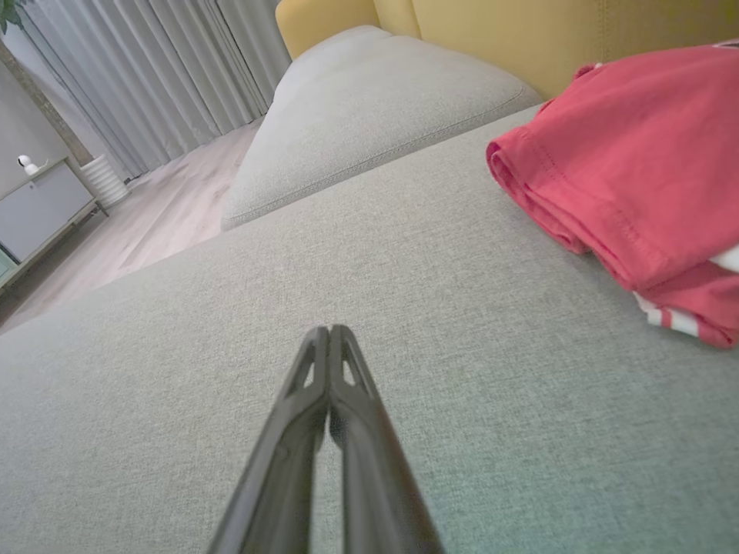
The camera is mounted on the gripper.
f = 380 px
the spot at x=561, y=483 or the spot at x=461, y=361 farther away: the spot at x=461, y=361
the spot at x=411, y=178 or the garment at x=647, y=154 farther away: the spot at x=411, y=178
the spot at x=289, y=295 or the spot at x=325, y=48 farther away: the spot at x=325, y=48
